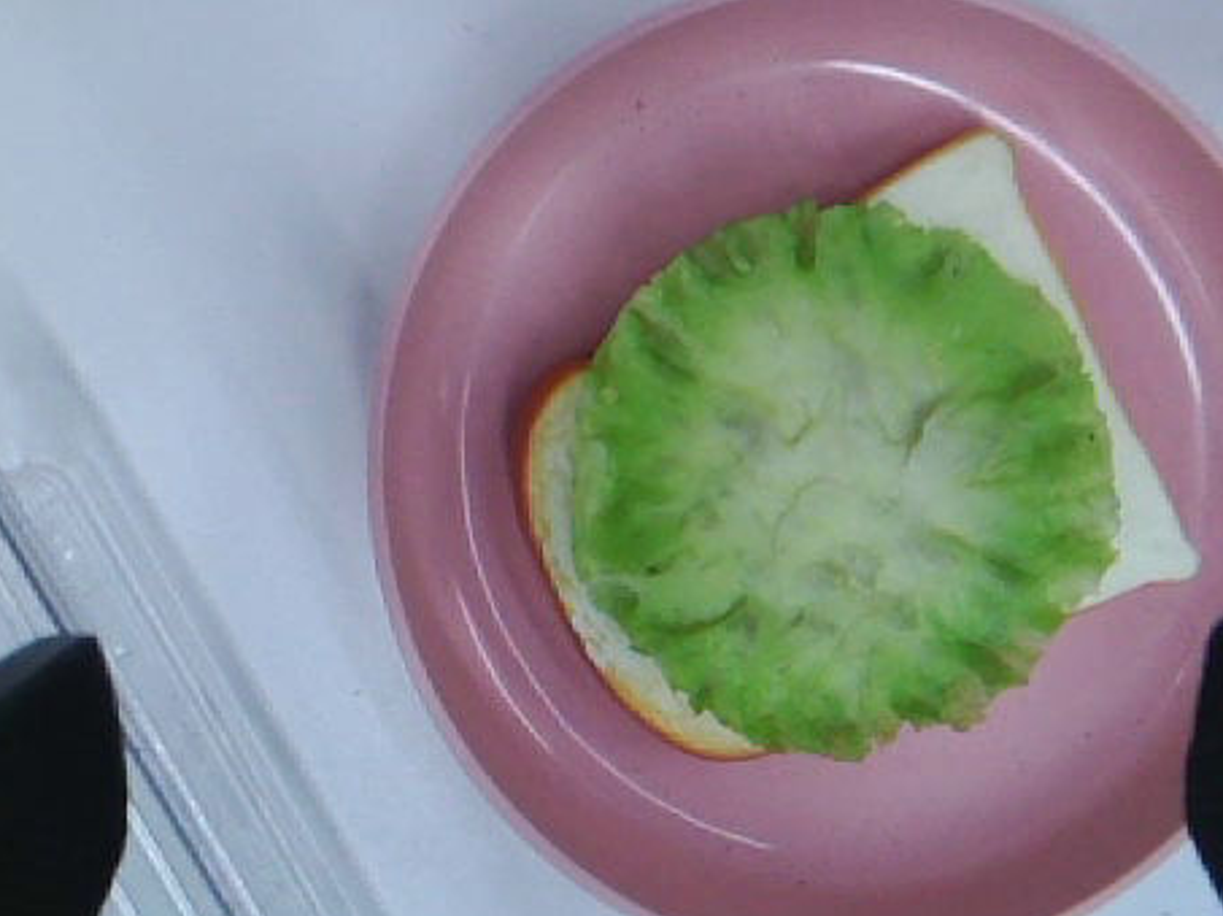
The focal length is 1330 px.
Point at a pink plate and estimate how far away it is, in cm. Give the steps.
Location: (946, 847)
Endpoints: (591, 883), (1099, 50)
Size in pixels = sqrt((1099 - 591)^2 + (883 - 50)^2) = 976 px
Physical size: about 20.8 cm
Distance = focal length * physical size / size in pixels = 1330 * 20.8 / 976 = 28.3 cm
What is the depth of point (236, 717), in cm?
30.0
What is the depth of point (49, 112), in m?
0.297
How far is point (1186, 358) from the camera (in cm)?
30.8
